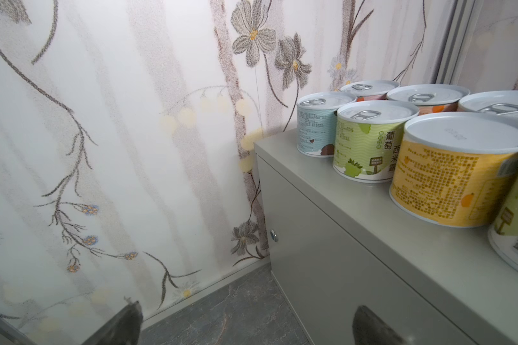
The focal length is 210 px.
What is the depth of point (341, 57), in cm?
50.3
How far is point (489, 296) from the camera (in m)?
0.125
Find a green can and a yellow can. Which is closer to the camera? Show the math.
Green can: at (369, 122), depth: about 20.4 cm
Yellow can: at (463, 151), depth: about 14.2 cm
Compare the depths: 14.2 < 20.4
Closer: yellow can
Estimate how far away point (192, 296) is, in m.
0.557
